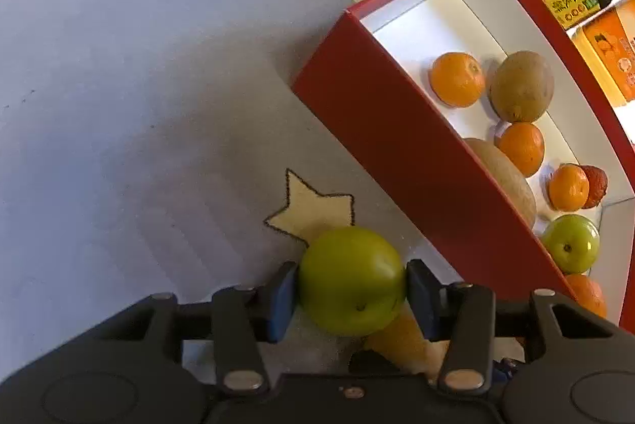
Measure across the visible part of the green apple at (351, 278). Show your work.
Physical size ≈ 4.3 cm
Endpoints: (351, 226), (351, 336)
Size in pixels = 336 - 226 = 110 px
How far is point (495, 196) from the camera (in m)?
0.17
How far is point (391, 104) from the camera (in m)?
0.17
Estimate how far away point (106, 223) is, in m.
0.12
